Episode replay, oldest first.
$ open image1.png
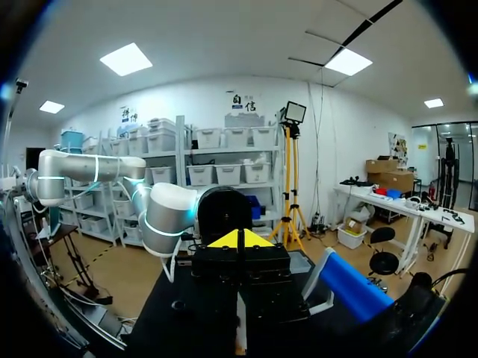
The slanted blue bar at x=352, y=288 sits eighteen centimetres from the camera.
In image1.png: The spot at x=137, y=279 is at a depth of one hundred seventeen centimetres.
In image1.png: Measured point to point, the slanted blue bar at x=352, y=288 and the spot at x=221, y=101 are two hundred fifty centimetres apart.
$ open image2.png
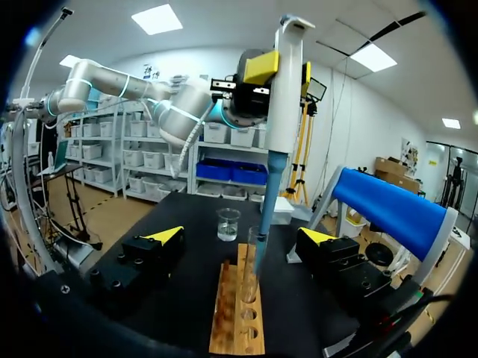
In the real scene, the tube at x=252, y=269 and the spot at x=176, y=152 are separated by two hundred thirty-three centimetres, point to point.
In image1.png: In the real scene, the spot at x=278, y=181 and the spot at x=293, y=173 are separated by sixty-one centimetres, point to point.
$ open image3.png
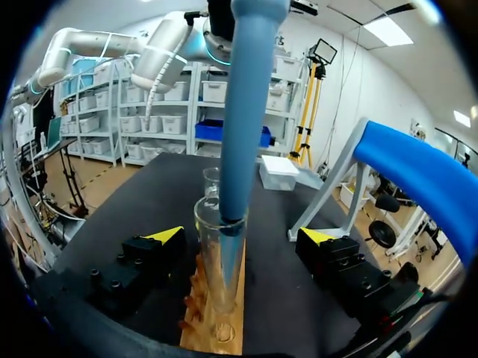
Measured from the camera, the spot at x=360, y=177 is twenty-four centimetres away.
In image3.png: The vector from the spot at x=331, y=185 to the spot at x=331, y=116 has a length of two hundred thirty-seven centimetres.
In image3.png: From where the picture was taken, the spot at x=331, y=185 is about twenty-four centimetres away.
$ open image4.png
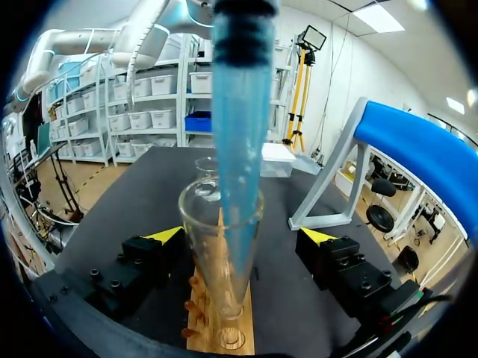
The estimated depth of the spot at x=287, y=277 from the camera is twenty centimetres.
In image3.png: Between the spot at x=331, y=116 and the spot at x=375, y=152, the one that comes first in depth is the spot at x=375, y=152.
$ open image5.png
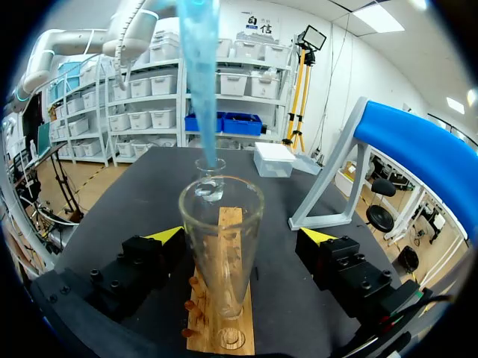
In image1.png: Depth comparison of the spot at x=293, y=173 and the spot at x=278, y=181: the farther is the spot at x=293, y=173.
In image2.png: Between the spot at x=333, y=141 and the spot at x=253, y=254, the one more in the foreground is the spot at x=253, y=254.
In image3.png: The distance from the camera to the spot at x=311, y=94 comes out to one hundred eighty-eight centimetres.
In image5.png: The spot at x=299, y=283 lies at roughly nineteen centimetres from the camera.
